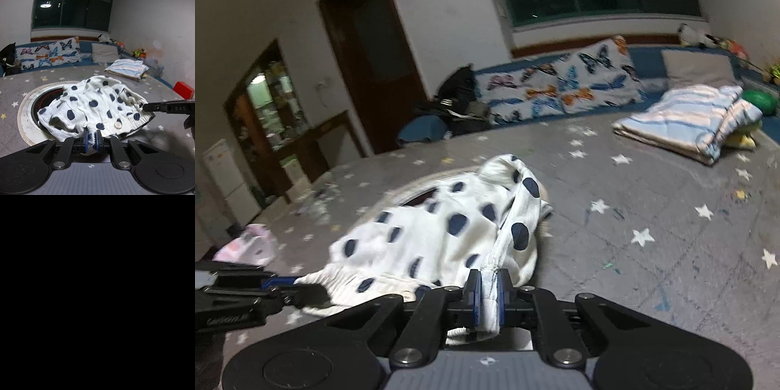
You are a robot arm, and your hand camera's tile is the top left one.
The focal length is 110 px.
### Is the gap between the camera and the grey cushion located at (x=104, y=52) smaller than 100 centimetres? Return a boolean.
false

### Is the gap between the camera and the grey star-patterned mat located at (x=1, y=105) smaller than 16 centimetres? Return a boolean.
false

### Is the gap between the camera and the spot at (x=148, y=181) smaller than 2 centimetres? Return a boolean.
false

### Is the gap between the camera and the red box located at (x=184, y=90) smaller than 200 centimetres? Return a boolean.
true

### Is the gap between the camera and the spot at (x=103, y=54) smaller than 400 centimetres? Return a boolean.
true

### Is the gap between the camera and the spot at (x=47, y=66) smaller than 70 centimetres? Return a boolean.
false

